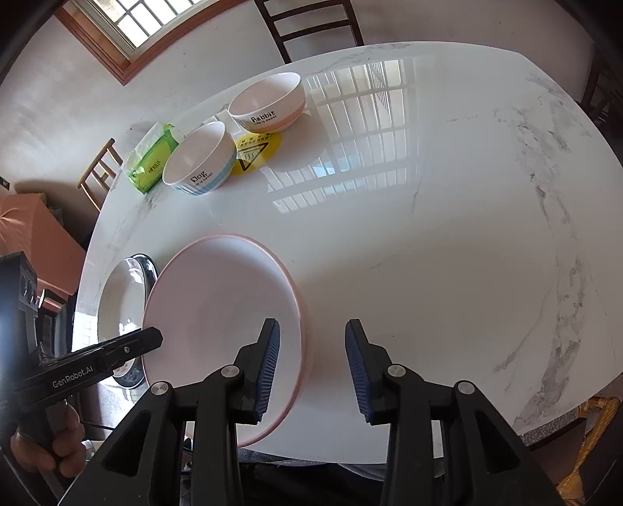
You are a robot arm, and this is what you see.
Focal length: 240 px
[request] From pixel (247, 301), how far is pixel (262, 302) (inches)? Answer in JSON.
[reply] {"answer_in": 0.6}
[request] Please tell me the depth of pixel (402, 117) as seen from the camera. Give it in inches. Answer in JSON.
[reply] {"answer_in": 10.0}
[request] which one is more distant pixel (192, 185) or pixel (250, 247)
Answer in JSON.
[reply] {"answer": "pixel (192, 185)"}
[request] Quick check: how far is pixel (476, 298) from pixel (402, 117) (inches)? Answer in JSON.
[reply] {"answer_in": 9.4}
[request] From pixel (192, 185), how far is pixel (250, 247) (inches)? Answer in JSON.
[reply] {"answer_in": 6.8}
